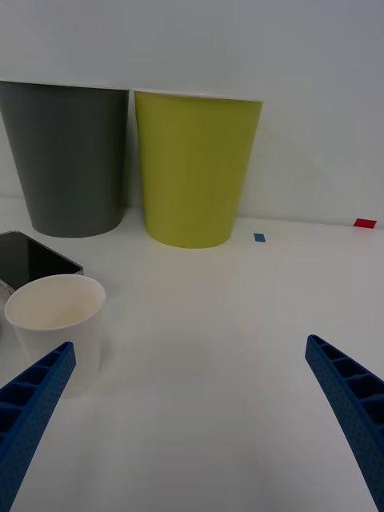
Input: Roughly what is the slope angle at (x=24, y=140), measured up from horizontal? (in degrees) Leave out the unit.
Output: 82
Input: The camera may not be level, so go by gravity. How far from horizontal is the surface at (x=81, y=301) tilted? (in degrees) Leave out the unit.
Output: 83
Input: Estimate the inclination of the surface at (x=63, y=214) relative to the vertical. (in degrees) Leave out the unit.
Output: 5
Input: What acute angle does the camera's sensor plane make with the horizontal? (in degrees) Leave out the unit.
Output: 62
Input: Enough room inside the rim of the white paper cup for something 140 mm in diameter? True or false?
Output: False.
